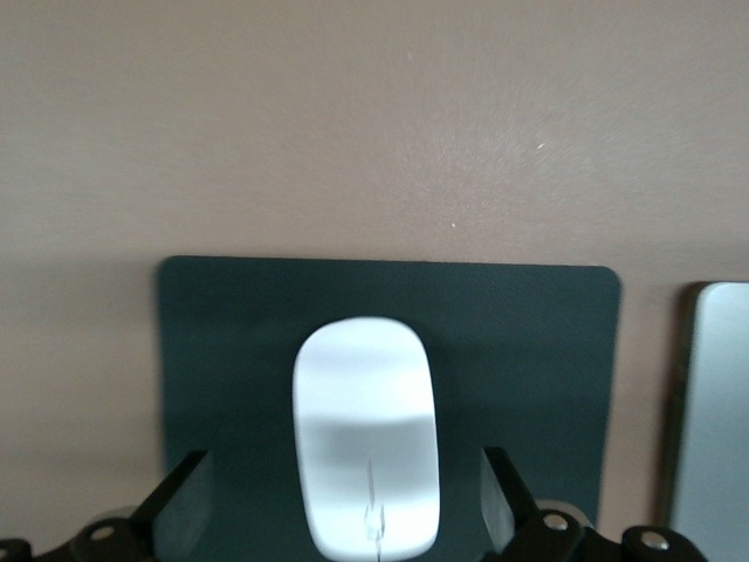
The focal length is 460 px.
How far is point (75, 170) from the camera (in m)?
0.189
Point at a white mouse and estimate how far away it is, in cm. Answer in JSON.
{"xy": [365, 430], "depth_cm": 18.9}
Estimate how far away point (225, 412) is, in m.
0.205
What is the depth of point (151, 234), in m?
0.193
